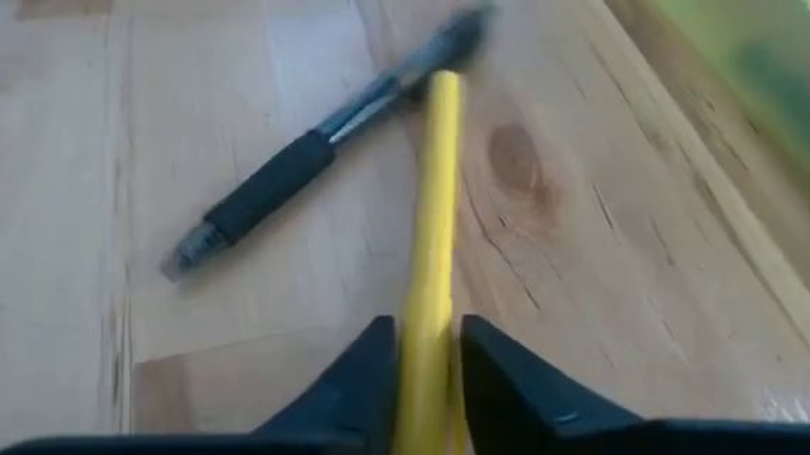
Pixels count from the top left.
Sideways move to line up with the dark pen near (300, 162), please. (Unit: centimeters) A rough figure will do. 3 centimeters left, more or less.
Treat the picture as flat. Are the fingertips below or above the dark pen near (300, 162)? The fingertips appear below the dark pen near (300, 162) in the picture.
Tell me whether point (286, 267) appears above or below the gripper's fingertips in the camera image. In the camera image, point (286, 267) is above the gripper's fingertips.
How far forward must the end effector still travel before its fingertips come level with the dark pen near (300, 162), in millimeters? About 6 millimeters along the axis.
